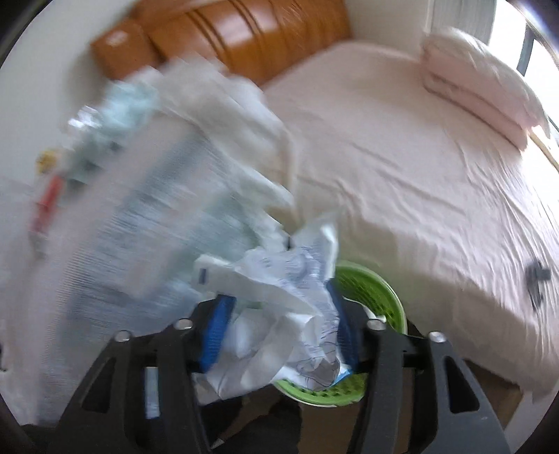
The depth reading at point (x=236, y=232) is 26.7 cm.
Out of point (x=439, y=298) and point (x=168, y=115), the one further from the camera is point (x=439, y=298).
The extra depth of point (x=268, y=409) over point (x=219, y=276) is 57.4 cm.
